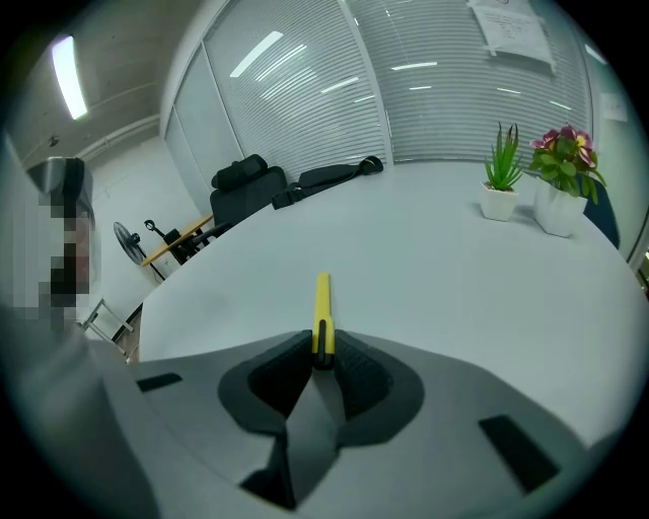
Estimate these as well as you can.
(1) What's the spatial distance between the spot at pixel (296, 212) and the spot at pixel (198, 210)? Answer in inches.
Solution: Somewhere around 122.4 inches.
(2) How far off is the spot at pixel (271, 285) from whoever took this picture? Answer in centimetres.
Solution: Maybe 19.0 centimetres.
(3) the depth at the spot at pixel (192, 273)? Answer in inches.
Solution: Around 11.9 inches.
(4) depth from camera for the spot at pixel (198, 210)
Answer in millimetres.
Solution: Estimated at 2337 millimetres.
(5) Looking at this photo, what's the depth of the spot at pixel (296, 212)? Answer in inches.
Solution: The spot at pixel (296, 212) sits about 15.8 inches away.
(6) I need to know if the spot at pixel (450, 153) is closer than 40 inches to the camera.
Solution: yes
